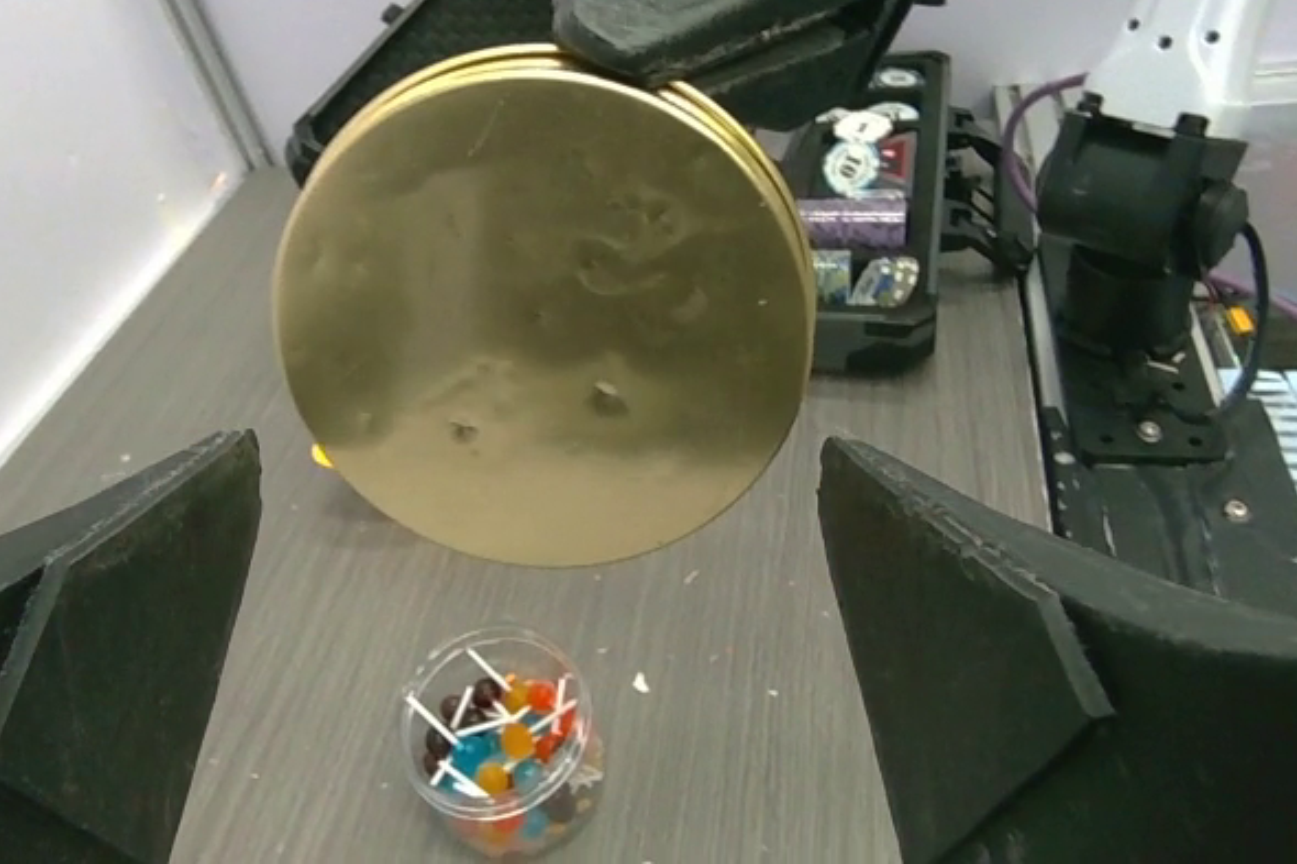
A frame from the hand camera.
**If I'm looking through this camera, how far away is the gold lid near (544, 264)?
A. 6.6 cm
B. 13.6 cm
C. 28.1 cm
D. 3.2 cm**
B

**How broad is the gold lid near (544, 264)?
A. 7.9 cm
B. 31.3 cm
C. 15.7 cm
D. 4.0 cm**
A

